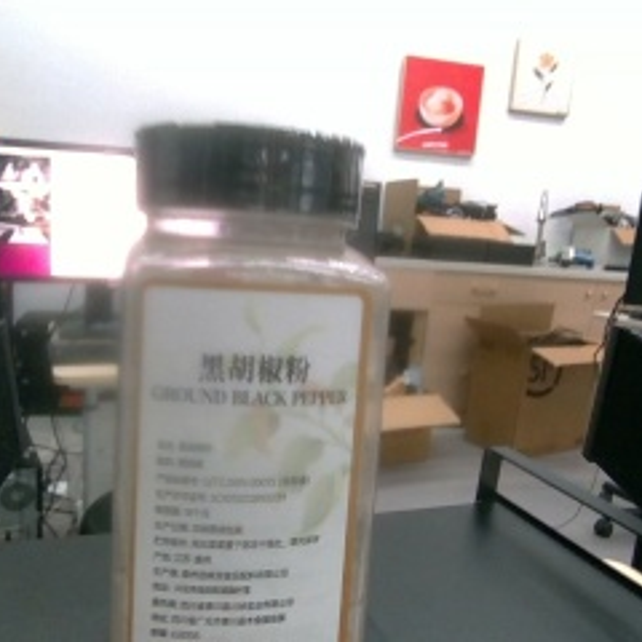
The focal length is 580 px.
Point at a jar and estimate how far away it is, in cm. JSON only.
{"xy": [252, 298], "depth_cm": 13.4}
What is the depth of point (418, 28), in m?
3.020
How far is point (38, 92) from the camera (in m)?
2.715
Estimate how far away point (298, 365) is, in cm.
13.7
